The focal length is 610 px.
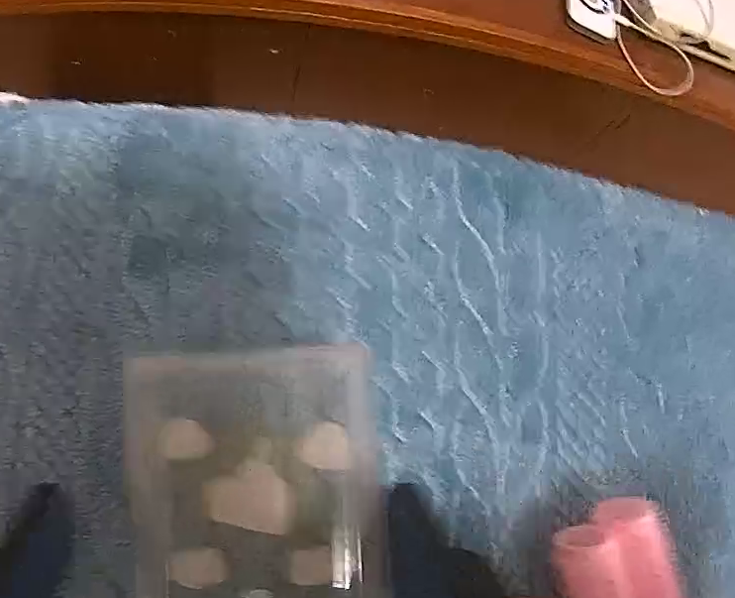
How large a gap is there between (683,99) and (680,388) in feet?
1.91

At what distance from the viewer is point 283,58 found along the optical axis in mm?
601

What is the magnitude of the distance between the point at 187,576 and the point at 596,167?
2.658 ft

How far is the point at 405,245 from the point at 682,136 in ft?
2.33

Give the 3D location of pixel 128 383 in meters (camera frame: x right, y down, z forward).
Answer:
(-0.051, 0.018, 0.122)

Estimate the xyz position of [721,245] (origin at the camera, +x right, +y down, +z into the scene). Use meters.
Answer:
(0.116, -0.019, 0.173)

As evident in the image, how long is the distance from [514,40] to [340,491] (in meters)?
0.55

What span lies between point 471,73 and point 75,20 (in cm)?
40.9

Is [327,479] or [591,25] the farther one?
[591,25]

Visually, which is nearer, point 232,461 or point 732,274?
point 232,461

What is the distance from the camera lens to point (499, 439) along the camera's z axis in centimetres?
13.9

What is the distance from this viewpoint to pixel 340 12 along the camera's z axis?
0.53 m

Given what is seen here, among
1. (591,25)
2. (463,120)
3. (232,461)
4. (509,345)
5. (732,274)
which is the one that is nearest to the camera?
(232,461)

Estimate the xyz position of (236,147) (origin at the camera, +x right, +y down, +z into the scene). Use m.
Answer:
(-0.030, -0.037, 0.140)

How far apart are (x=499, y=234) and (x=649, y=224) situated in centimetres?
5.3

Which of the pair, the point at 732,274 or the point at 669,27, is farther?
the point at 669,27

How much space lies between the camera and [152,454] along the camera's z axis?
11.9cm

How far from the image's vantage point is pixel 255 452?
0.12 m

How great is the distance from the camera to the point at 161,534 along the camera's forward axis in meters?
0.12

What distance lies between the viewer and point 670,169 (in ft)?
2.54

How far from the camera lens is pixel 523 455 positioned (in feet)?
0.46

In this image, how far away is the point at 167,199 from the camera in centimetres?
13.3

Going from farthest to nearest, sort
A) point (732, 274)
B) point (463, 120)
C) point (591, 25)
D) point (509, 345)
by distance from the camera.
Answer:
point (463, 120)
point (591, 25)
point (732, 274)
point (509, 345)
